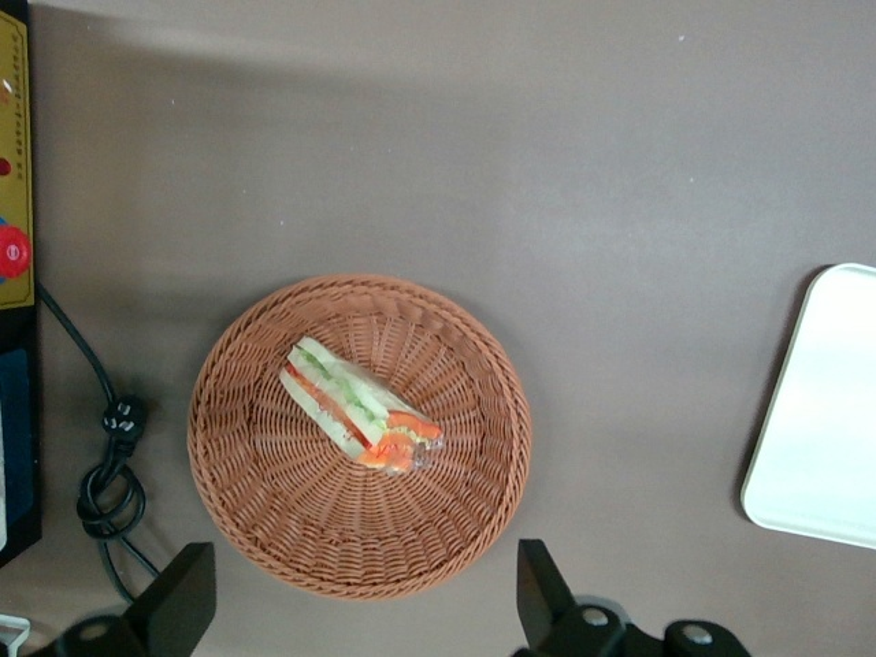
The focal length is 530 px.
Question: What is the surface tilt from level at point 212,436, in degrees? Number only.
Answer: 61

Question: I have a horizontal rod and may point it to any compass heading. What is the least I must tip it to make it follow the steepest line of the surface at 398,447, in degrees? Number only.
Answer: 62

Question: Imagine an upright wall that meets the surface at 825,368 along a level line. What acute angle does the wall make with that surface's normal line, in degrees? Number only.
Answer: 0

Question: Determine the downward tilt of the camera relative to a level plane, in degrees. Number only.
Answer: 82

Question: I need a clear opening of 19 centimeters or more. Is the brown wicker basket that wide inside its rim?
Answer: Yes

